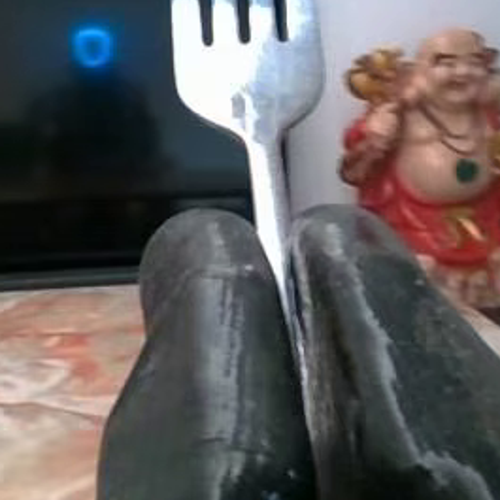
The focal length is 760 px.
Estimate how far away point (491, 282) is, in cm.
129.0
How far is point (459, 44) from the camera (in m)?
1.267
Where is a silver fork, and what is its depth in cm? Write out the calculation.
Location: (250, 89)
Endpoints: (176, 67), (321, 58)
Size in pixels = √((321 - 176)² + (67 - 58)²) = 145 px
True size ≈ 2.2 cm
Depth = focal length × true size / size in pixels = 760 × 2.2 / 145 = 11.5 cm
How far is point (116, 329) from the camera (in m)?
0.749
